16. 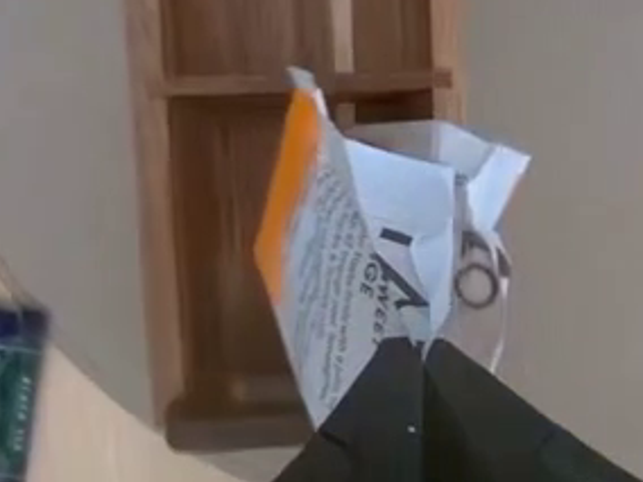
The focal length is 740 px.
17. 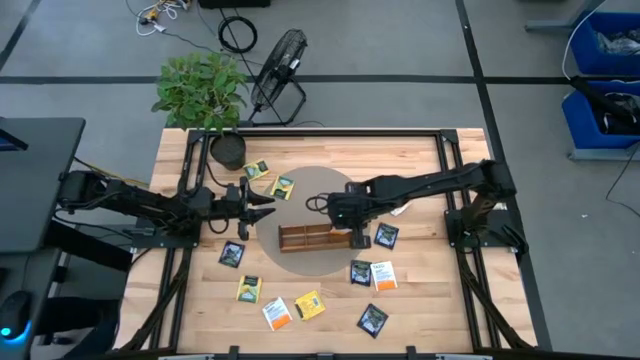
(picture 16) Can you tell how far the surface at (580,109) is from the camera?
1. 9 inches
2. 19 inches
1
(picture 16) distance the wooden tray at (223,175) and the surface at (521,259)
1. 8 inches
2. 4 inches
2
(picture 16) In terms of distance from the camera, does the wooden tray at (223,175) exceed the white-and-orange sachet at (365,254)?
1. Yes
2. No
1
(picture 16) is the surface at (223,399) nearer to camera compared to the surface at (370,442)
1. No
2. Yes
1
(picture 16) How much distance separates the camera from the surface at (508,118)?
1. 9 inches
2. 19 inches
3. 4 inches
1
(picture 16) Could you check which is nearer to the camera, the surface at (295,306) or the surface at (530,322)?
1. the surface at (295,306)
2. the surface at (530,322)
1
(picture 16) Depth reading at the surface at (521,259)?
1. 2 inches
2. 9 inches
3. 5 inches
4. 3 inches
2
